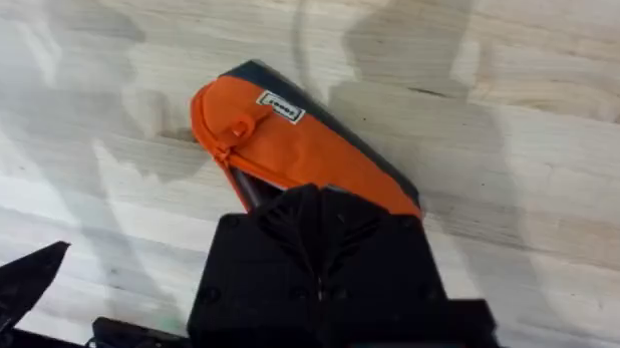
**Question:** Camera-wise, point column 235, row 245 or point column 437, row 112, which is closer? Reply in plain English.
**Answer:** Closer: point column 235, row 245

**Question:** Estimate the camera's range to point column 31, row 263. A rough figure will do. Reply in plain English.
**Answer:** About 20 centimeters.

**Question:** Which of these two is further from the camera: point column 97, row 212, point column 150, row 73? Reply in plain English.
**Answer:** Point column 97, row 212 is farther.

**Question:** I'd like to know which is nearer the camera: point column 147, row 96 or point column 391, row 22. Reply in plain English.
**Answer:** Point column 391, row 22, by the look of it.

